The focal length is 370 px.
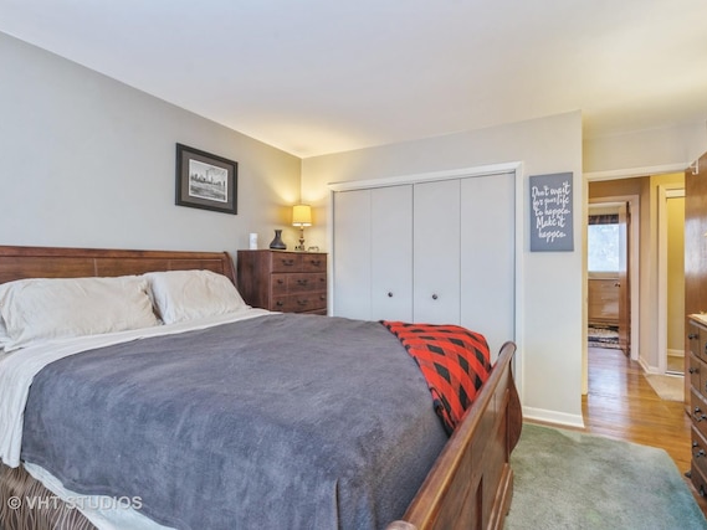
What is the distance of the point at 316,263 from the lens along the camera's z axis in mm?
3691

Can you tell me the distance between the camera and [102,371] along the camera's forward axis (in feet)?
4.24

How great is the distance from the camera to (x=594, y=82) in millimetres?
2365

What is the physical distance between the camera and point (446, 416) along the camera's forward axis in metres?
1.14

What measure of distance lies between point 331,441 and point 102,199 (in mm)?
2386

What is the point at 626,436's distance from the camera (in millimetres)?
2554

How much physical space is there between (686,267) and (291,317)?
11.0 feet

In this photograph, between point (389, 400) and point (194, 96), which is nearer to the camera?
point (389, 400)

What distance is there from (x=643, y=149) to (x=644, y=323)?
7.27 feet

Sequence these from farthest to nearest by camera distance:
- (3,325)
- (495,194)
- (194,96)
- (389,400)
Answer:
1. (495,194)
2. (194,96)
3. (3,325)
4. (389,400)

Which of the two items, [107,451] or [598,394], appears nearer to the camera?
[107,451]

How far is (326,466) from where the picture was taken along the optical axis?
0.73m

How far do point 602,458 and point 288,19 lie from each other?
3092 mm

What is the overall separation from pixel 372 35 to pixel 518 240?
6.40 ft

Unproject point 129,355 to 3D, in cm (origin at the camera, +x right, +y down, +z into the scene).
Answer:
(-88, 36, 148)

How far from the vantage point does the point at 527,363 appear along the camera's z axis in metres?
3.00

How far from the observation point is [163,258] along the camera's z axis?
266cm

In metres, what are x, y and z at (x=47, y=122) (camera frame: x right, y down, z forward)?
(-1.76, -0.82, 2.16)

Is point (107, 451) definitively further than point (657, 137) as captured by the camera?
No

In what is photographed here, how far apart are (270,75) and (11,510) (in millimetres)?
2485

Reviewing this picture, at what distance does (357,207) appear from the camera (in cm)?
383

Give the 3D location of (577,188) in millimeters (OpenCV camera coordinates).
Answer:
(1756, -603, 2825)

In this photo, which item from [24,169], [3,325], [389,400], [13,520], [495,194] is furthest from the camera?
[495,194]
